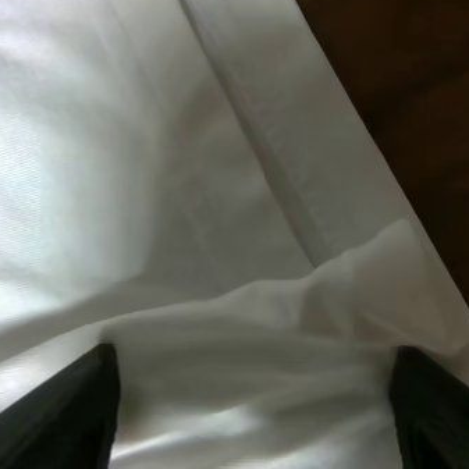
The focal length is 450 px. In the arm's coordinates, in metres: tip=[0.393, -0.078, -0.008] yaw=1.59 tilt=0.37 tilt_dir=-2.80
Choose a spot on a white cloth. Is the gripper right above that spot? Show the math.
White cloth: at (100, 160)
Where the gripper would land: (258, 381)
Error right in the picture ~ -0.034 m
Error up in the picture ~ 0.046 m
Picture right, in the arm's axes = (cos(yaw), sin(yaw)) = (cos(1.59), sin(1.59)) = (-0.019, 1.000)
Picture up, in the arm's axes = (-sin(yaw), cos(yaw)) = (-1.000, -0.019)
Move = error right * picture right + error up * picture up = -0.034 * (-0.019, 1.000) + 0.046 * (-1.000, -0.019) = (-0.045, -0.035) m
Target = tip + move = (0.393, -0.078) + (-0.045, -0.035) = (0.348, -0.113) m
Length of the move = sqrt((-0.045)**2 + (-0.035)**2) = 0.057 m
Lined up (within 0.02 m)? 0.057 >= 0.02, so no
